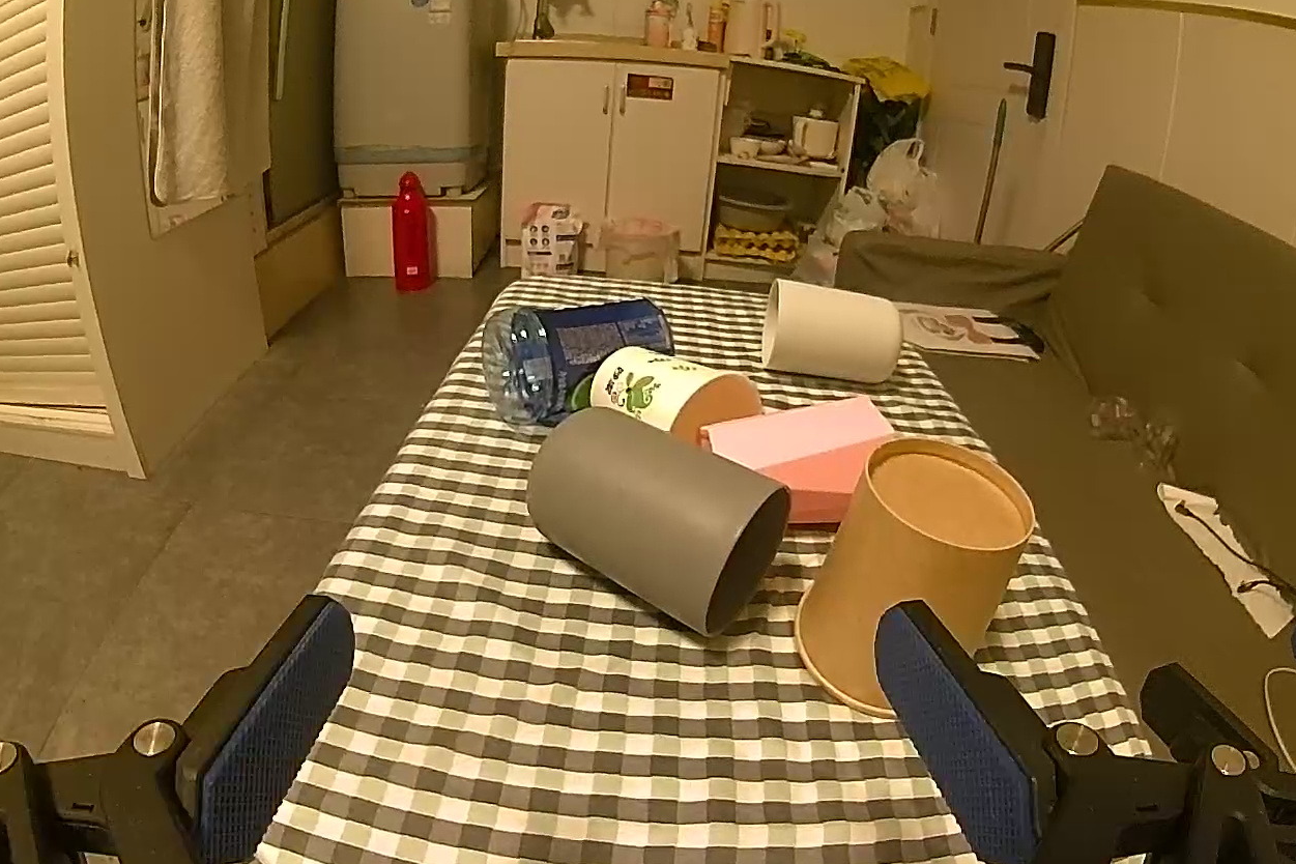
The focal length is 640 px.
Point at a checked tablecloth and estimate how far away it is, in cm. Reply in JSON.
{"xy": [582, 750], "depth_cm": 20.7}
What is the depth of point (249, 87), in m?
1.175
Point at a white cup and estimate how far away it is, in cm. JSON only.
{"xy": [830, 332], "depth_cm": 44.6}
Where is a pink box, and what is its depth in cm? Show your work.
Position in the image: (801, 449)
Edge pixels: (795, 409), (815, 526)
Apparent size = √((815 − 795)² + (526 − 409)²) = 119 px
True size ≈ 6.1 cm
Distance from the camera = focal length × true size ÷ apparent size = 640 × 6.1 ÷ 119 = 32.8 cm
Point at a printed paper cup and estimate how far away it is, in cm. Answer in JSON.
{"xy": [674, 390], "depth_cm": 31.8}
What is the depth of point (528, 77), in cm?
181.6
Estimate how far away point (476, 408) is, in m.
0.402
